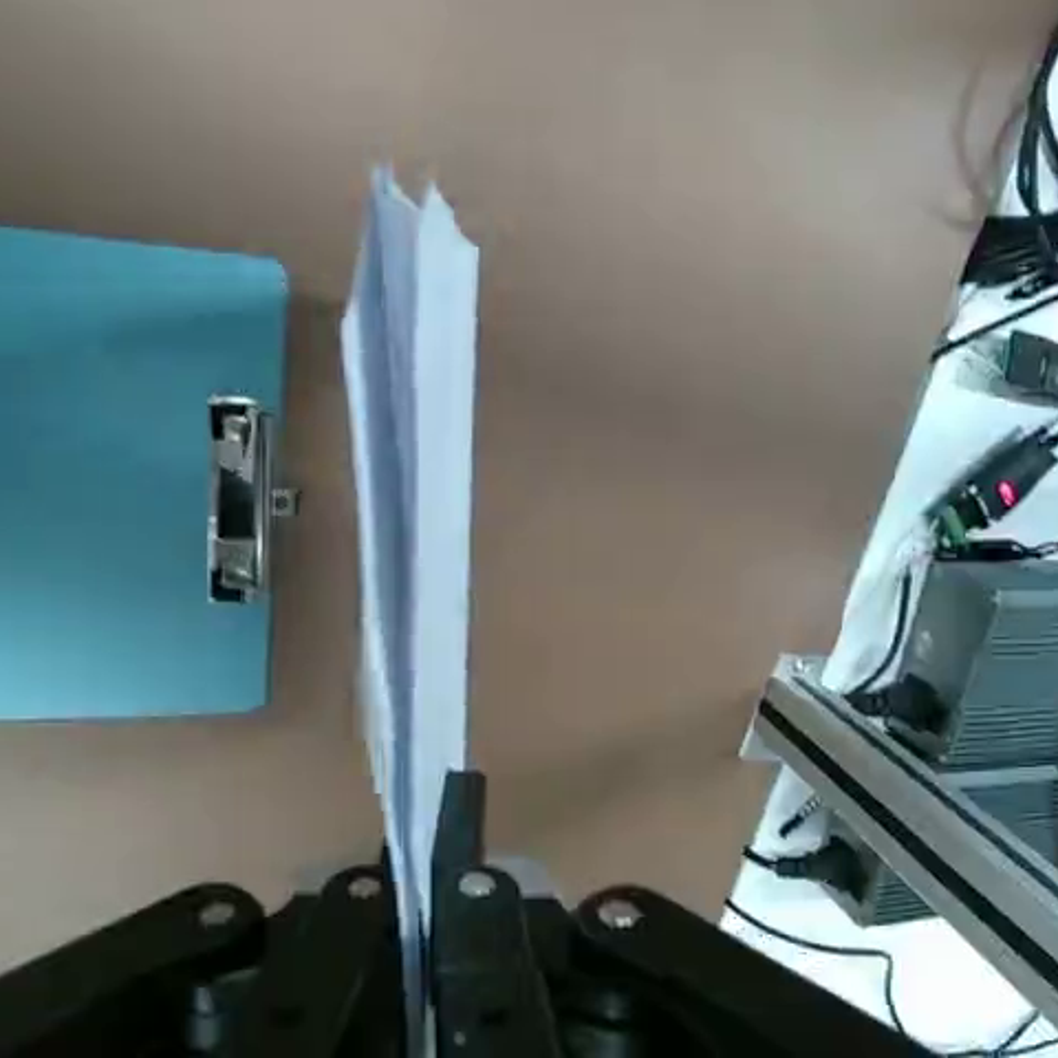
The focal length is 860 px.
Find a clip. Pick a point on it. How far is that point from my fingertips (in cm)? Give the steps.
Where the fingertips would meet: pixel (447, 818), depth ≈ 15.6 cm
Clip: pixel (234, 501), depth ≈ 39.7 cm
Ahead = object depth − fingertip depth = 39.7 − 15.6 = 24.1 cm
Right of the fingertips ≈ -11.2 cm
Down from the fingertips ≈ -6.9 cm
Distance = √(ahead² + right² + down²) = √(24.1² + (-11.2)² + (-6.9)²) = 27.5 cm
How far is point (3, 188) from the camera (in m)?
0.333
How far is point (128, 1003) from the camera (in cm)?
9.2
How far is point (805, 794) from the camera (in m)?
0.576
